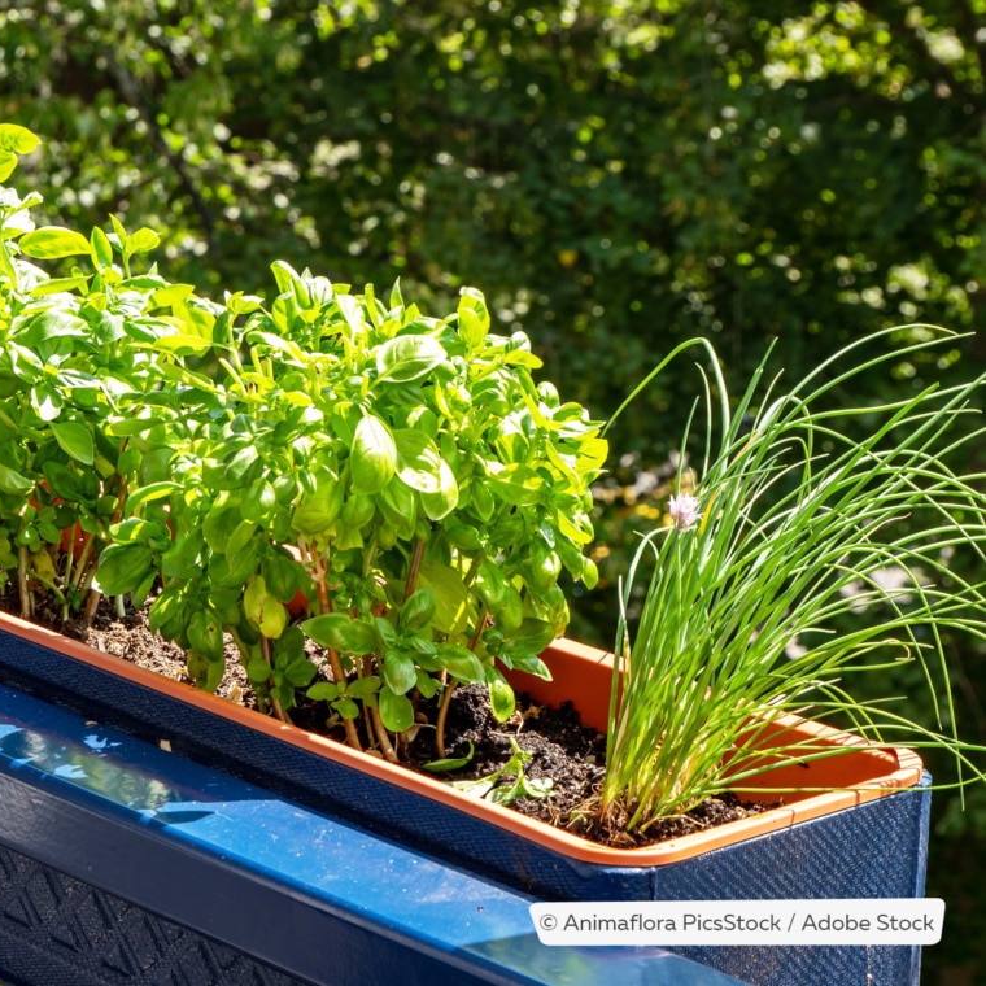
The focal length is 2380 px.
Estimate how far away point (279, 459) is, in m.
1.094
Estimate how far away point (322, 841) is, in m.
1.021
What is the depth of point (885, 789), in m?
1.085
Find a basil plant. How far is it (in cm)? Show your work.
Position in the image: (361, 507)
Endpoints: (157, 449), (592, 570)
Size in pixels = √((592 − 157)² + (570 − 449)²) = 452 px
True size ≈ 21.5 cm
Depth = focal length × true size / size in pixels = 2380 × 21.5 / 452 = 113.2 cm
